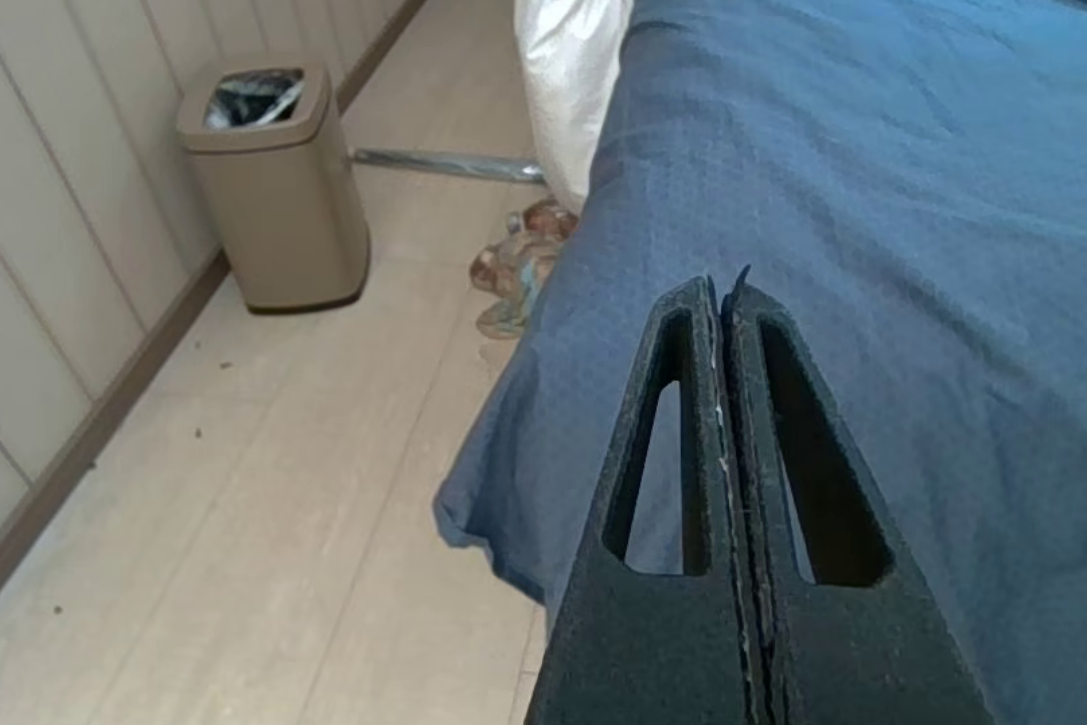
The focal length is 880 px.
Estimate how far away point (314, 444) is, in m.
1.183
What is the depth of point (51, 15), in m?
1.001
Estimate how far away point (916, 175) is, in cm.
47.6
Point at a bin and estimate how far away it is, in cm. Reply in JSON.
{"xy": [265, 144], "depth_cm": 113.4}
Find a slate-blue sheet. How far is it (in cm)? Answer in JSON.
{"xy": [1060, 94], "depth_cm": 54.2}
